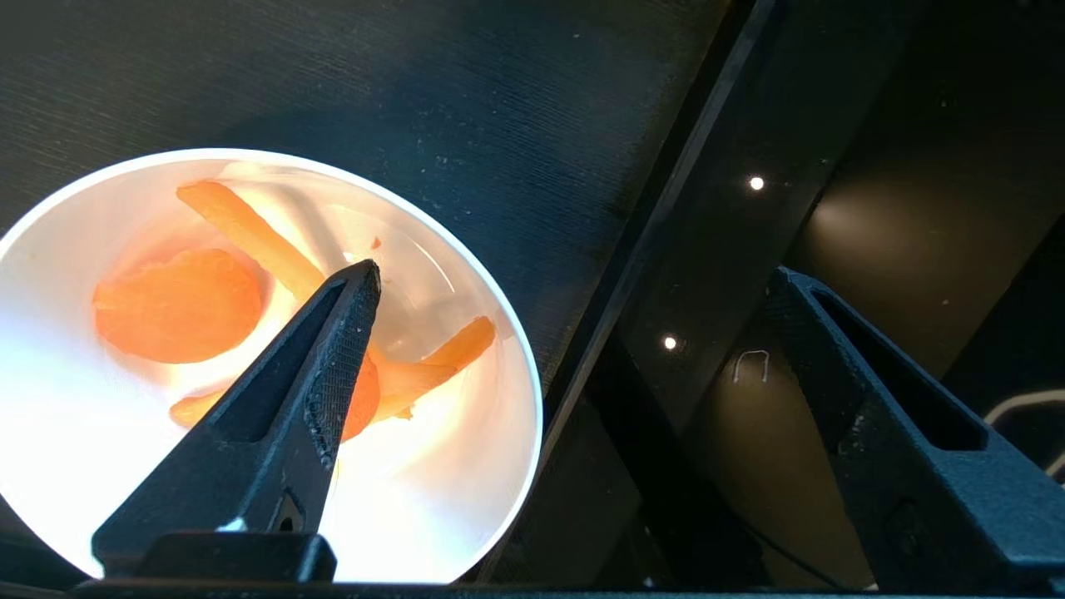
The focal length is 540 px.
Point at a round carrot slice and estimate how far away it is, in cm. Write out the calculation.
Position in the image: (179, 310)
Endpoints: (161, 264), (197, 361)
Span in pixels = sqrt((197 - 161)**2 + (361 - 264)**2) = 103 px
True span ~ 2.9 cm
Distance = focal length * true span / span in pixels = 540 * 2.9 / 103 = 15.2 cm
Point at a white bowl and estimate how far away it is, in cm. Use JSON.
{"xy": [434, 472], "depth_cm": 16.0}
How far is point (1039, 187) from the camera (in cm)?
16.7
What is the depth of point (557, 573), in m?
0.199
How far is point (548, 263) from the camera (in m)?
0.155
